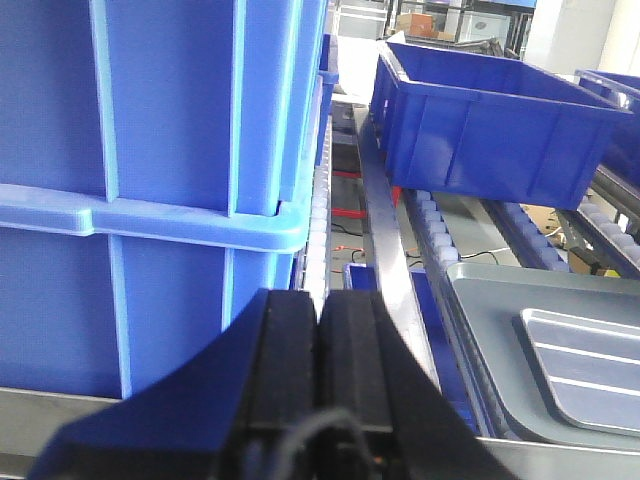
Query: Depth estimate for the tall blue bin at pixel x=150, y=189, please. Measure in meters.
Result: 0.279 meters.
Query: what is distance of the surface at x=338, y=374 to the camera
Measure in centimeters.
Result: 8.4 centimeters.
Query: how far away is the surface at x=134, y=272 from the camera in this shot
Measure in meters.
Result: 0.298 meters.
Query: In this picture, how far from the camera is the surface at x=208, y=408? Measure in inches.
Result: 2.7 inches.
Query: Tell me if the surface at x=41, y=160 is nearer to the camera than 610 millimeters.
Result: Yep.
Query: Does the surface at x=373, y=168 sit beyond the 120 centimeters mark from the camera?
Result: Nope.
